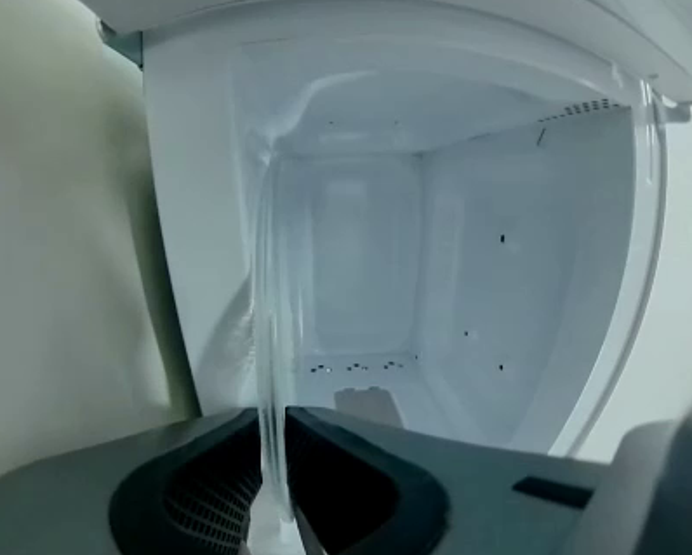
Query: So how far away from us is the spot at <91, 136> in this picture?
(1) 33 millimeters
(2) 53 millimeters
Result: 2
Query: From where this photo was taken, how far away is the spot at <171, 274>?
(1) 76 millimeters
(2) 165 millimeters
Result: 1
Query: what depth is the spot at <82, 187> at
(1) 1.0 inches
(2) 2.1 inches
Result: 2
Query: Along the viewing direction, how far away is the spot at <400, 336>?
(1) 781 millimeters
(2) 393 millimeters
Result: 2
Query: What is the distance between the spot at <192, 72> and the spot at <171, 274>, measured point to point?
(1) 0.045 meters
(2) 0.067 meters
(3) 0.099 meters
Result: 2
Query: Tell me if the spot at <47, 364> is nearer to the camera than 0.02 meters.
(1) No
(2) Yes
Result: 1
